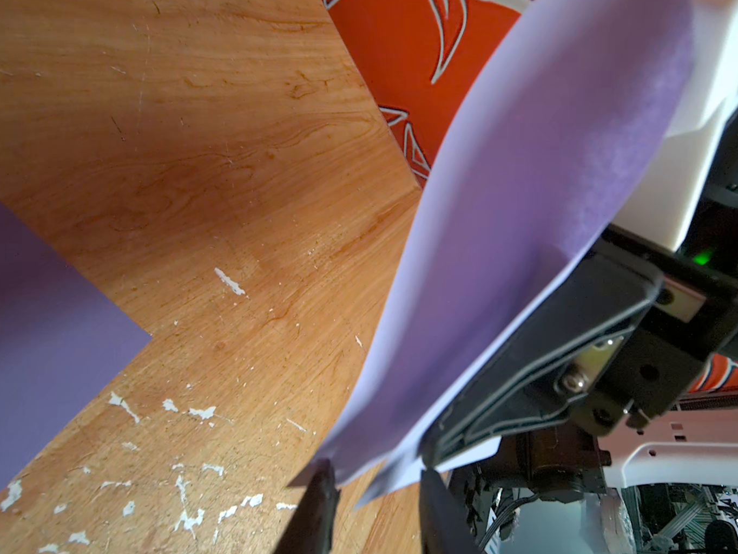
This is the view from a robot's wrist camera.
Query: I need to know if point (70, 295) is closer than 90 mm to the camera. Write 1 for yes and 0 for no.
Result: 0
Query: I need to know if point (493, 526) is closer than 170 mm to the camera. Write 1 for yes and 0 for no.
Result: 0
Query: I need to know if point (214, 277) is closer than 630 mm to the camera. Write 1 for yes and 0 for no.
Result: 1
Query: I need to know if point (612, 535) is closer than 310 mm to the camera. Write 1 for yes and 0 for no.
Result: 0
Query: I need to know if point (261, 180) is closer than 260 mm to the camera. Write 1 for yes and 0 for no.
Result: 0
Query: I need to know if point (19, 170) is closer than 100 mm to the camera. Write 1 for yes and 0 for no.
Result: 0
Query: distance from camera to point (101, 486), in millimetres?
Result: 190
